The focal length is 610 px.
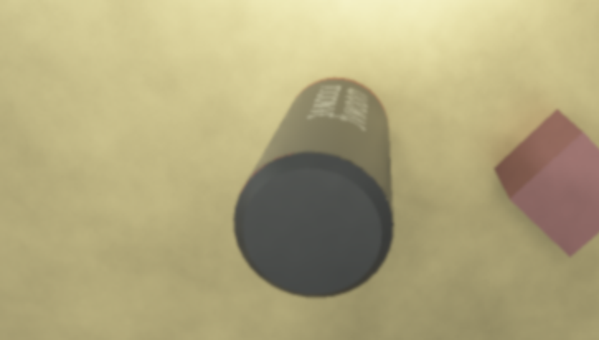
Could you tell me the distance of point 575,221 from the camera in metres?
0.279

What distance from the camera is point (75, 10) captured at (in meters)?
0.325

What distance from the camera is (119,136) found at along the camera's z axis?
1.127 feet

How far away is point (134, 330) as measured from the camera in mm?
384

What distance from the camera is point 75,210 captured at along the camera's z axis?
0.361 meters

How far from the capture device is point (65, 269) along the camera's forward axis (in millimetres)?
375

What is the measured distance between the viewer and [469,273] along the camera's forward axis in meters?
0.344

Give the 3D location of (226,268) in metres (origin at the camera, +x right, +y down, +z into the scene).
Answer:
(-0.039, 0.058, 0.362)

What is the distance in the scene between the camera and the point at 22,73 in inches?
13.35
